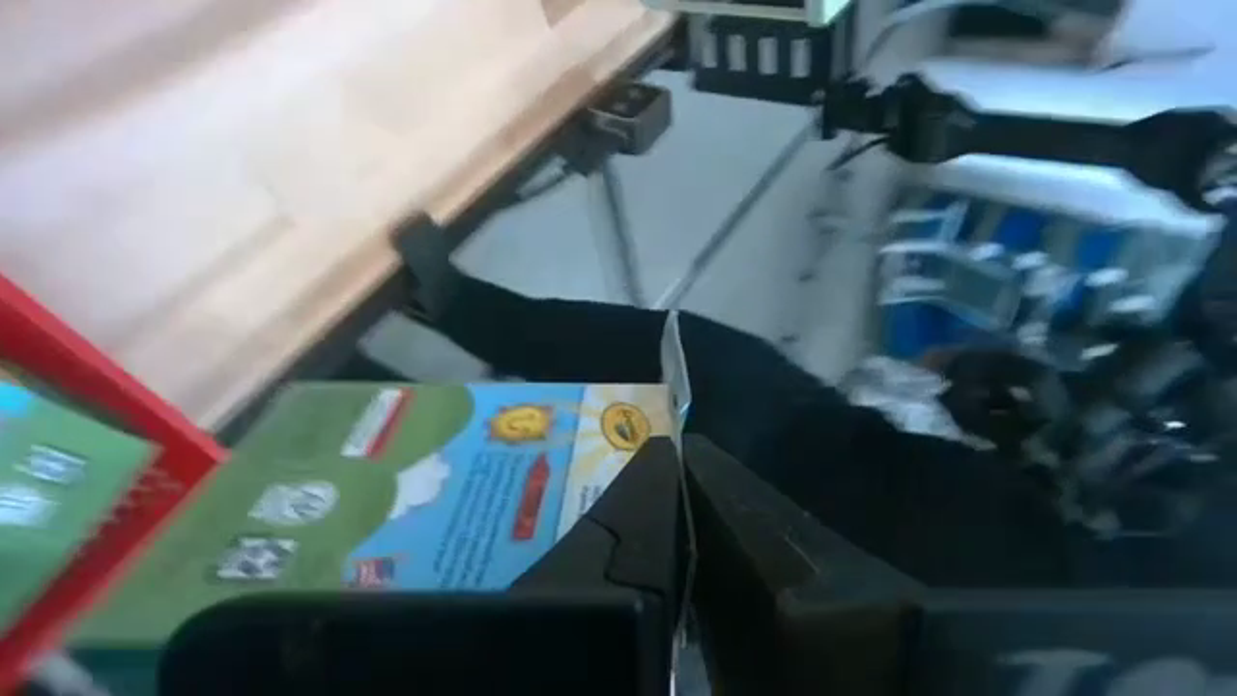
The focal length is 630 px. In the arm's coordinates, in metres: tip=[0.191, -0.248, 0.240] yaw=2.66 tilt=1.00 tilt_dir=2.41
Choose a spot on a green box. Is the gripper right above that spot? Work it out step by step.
Green box: pixel (455, 492)
Where the gripper would land: (89, 207)
Error right in the picture: about -0.020 m, ignoring height (the point only appears right of the landing spot because of the viewpoint)
Error up in the picture: about -0.011 m
Picture right, in the arm's axes = (cos(yaw), sin(yaw)) = (cos(2.66), sin(2.66)) = (-0.886, 0.463)
Picture up, in the arm's axes = (-sin(yaw), cos(yaw)) = (-0.463, -0.886)
Move = error right * picture right + error up * picture up = -0.020 * (-0.886, 0.463) + (-0.011) * (-0.463, -0.886) = (0.023, 0.000) m
Target = tip + move = (0.191, -0.248) + (0.023, 0.000) = (0.214, -0.248) m
Length of the move = sqrt(0.023^2 + 0.000^2) = 0.023 m
Lined up (within 0.02 m)? 0.023 >= 0.02, so no
